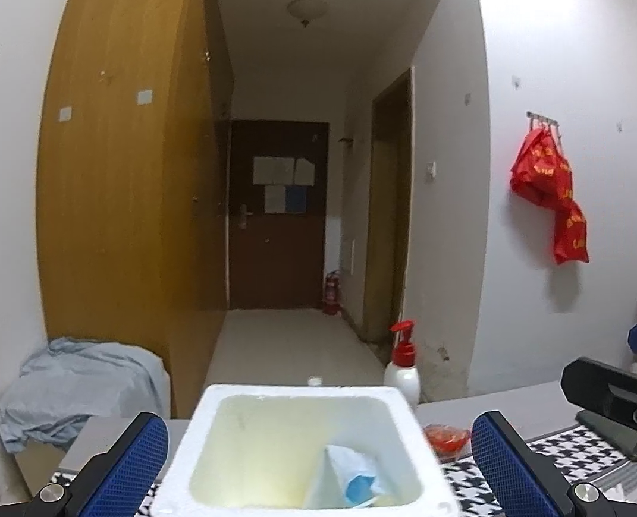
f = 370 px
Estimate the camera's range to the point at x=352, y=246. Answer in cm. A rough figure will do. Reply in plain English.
The point at x=352, y=246 is at a depth of 349 cm.
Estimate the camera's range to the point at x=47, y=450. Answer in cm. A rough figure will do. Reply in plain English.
The point at x=47, y=450 is at a depth of 80 cm.
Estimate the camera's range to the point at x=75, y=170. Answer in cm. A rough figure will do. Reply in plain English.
The point at x=75, y=170 is at a depth of 120 cm.
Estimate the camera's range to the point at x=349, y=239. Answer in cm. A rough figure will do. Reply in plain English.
The point at x=349, y=239 is at a depth of 356 cm.
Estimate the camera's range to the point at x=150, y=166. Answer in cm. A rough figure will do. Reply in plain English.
The point at x=150, y=166 is at a depth of 125 cm.
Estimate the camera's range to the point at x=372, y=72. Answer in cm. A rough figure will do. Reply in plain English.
The point at x=372, y=72 is at a depth of 288 cm.
